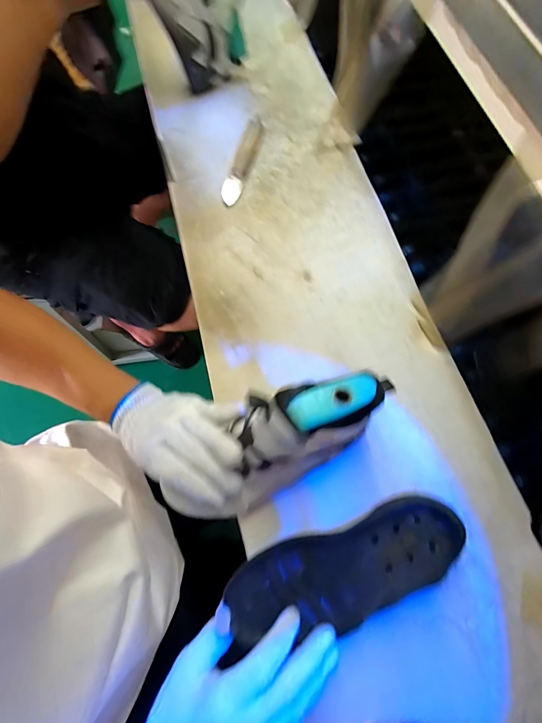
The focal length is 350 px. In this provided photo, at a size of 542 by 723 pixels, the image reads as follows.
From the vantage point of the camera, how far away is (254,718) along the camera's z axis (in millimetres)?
282

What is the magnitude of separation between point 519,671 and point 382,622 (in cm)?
13.4

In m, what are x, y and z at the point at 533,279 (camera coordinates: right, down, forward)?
(0.232, -0.072, 0.312)

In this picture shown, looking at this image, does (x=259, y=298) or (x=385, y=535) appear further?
(x=259, y=298)

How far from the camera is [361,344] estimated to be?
43.6 cm

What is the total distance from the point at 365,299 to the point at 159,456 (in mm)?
316

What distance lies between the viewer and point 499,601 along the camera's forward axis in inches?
13.88

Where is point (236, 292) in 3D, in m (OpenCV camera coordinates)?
(-0.047, -0.094, 0.478)

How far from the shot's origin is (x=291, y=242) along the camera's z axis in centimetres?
50.5

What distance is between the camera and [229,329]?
460 mm

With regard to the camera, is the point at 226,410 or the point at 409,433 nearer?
the point at 226,410

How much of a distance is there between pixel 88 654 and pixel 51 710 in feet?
0.129

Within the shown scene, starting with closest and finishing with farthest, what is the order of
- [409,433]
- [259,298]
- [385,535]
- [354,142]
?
[385,535] → [409,433] → [259,298] → [354,142]

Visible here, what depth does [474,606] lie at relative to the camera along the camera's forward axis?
0.351m

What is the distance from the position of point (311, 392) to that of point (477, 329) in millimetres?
225

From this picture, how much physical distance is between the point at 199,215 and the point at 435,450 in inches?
17.73

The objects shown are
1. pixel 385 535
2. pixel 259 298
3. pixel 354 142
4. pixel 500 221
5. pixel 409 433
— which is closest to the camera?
pixel 500 221

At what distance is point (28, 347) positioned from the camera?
383 mm

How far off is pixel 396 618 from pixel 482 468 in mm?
183

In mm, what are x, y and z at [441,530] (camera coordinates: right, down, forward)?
(171, 169, 353)

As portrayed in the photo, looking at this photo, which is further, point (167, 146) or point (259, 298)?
point (167, 146)

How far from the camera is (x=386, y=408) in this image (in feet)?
1.346

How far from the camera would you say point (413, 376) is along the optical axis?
1.409 ft
